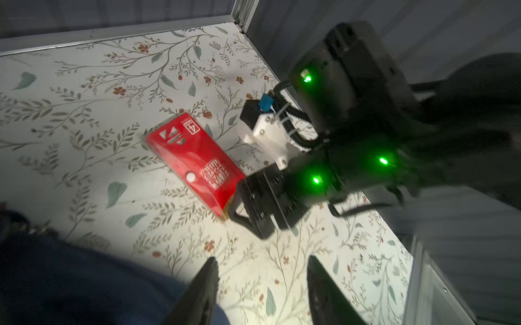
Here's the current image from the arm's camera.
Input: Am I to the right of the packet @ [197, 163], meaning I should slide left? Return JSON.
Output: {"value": true}
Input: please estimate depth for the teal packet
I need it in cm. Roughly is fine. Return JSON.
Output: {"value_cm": null}
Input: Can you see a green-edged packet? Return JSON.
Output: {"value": false}
